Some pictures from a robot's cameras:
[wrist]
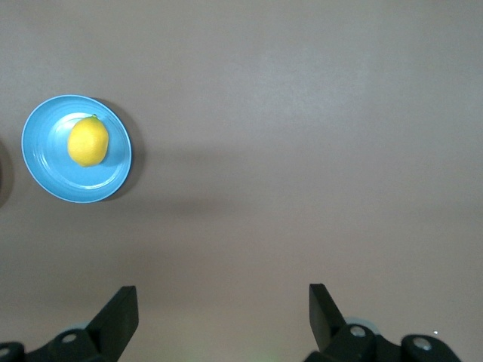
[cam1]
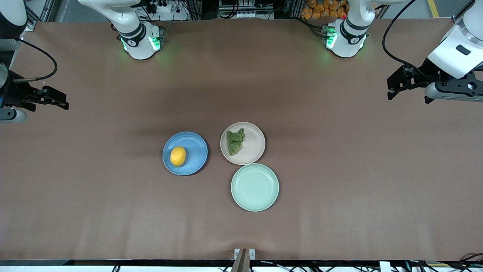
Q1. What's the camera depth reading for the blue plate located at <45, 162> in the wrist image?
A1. 21.3 inches.

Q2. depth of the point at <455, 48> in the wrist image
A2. 20.6 inches.

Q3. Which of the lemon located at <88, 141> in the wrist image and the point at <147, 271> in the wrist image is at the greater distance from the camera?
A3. The point at <147, 271> in the wrist image.

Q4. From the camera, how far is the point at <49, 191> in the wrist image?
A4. 21.3 inches.

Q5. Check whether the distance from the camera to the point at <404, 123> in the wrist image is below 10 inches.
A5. Nope.

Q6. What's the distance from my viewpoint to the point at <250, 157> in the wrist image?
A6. 21.9 inches.

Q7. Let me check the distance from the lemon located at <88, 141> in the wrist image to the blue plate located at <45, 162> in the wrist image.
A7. 4.9 inches.

